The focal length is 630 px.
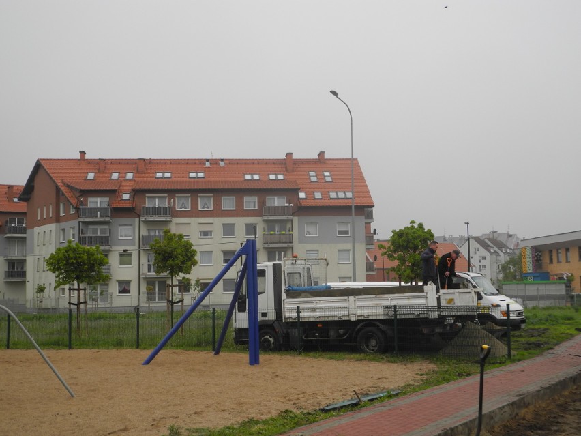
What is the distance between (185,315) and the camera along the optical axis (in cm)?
1614

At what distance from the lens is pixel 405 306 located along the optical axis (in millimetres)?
16328

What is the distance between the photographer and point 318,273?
20.7m

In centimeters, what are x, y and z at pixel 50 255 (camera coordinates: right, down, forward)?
(-949, 148, 2506)

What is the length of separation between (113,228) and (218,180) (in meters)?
10.1

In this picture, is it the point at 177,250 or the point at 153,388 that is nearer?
the point at 153,388

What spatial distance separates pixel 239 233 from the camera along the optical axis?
56.2 metres

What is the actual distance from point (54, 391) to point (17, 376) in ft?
10.0

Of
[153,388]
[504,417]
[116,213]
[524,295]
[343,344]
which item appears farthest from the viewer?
[116,213]

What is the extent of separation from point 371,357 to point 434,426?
8.45 m

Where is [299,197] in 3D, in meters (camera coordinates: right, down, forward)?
(0.76, -1.83, 56.59)

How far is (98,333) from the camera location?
23844mm

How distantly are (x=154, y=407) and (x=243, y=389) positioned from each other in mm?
2126

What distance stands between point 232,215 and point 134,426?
47796 millimetres

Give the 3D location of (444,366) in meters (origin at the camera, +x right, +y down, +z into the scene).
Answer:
(3.45, 3.34, 14.23)

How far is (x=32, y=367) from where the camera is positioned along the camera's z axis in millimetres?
16453

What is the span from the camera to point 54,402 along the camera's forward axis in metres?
10.9

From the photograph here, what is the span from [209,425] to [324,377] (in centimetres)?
472

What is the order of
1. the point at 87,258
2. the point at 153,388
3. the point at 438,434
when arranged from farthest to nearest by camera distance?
the point at 87,258 > the point at 153,388 > the point at 438,434

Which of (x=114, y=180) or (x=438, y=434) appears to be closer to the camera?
(x=438, y=434)

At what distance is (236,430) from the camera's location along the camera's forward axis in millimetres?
8258

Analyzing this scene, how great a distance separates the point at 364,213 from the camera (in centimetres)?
5778

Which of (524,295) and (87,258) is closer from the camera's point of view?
(87,258)
